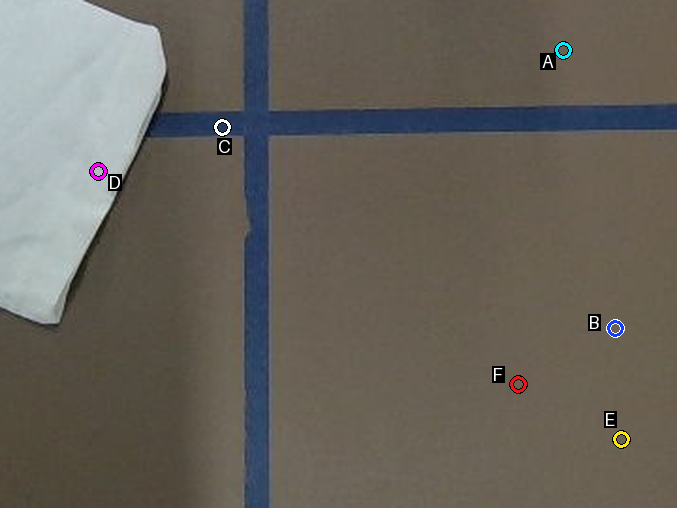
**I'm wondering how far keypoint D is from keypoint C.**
0.054 m.

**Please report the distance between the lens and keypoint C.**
0.349 m.

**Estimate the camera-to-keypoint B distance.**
0.357 m.

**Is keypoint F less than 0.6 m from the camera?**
Yes.

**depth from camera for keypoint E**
0.359 m.

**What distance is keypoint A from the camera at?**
0.353 m.

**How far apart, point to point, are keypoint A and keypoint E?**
0.156 m.

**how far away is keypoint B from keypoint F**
0.045 m.

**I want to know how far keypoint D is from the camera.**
0.345 m.

